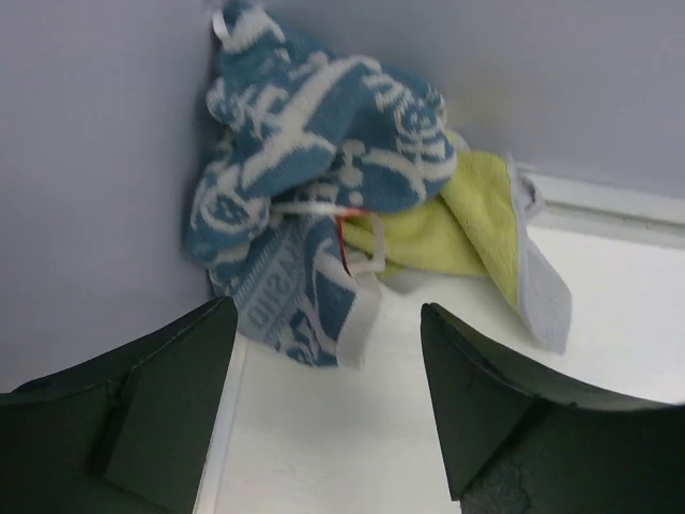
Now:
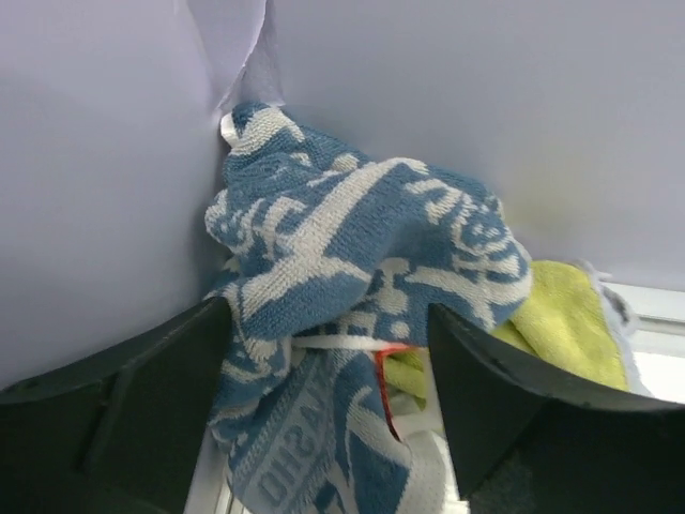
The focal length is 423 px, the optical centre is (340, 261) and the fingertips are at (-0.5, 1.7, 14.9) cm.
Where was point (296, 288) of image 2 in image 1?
[283, 154]
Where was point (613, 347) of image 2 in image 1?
[513, 218]
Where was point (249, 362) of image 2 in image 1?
[245, 215]
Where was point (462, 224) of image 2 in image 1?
[401, 112]
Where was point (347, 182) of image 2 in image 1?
[319, 74]
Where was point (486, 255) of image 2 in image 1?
[420, 140]
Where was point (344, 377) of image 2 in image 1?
[312, 233]
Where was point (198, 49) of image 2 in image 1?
out of view
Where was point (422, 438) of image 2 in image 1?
[367, 276]
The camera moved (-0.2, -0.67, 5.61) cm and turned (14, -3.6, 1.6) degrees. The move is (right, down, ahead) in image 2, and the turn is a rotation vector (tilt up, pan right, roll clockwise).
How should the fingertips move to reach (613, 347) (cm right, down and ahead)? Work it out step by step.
Match in image 1: (513, 218)
Lens distortion: small
Corrected for the turn = (513, 218) rotated by (-14, 3.6, -1.6) degrees = (546, 317)
Shift in x = 546 - 613 = -67 px
Pixels from centre = 546 - 340 = 206 px
Depth = (focal length × move right - pixels from centre × move ahead) / shift = (423 × (-0.2) - 206 × 5.61) / (-67) = (-84.6 - 1155.66) / (-67) = -1240.26 / (-67) = 18.5 cm
Right of the camera ≈ 12.2 cm
Down from the camera ≈ 3.8 cm
From the fingertips = (right, down, depth) - fingertips = (12.2, 3.8, 18.5) - (-0.5, 1.7, 14.9) = (12.7, 2.1, 3.6) cm
Would closing now pinch that exact spot? no
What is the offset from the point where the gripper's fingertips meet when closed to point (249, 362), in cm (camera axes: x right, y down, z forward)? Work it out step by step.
Match in image 1: (245, 215)
Lens distortion: small
Corrected for the turn = (245, 215) rotated by (-14, 3.6, -1.6) degrees = (273, 321)
Shift in y = 321 - 362 = -41 px
Pixels from centre = 321 - 261 = 60 px
Depth = (focal length × move down - pixels from centre × move ahead) / shift = (423 × (-0.67) - 60 × 5.61) / (-41) = (-283.41 - 336.6) / (-41) = -620.01 / (-41) = 15.1 cm
Right of the camera = (x - centre x) × depth / focal length = (249 - 340) × 15.1 / 423 = -3.2 cm
Down from the camera = (y - centre y) × depth / focal length = (362 - 261) × 15.1 / 423 = 3.6 cm
From the fingertips = (right, down, depth) - fingertips = (-3.2, 3.6, 15.1) - (-0.5, 1.7, 14.9) = (-2.7, 1.9, 0.2) cm
Would closing now pinch that exact spot? maybe
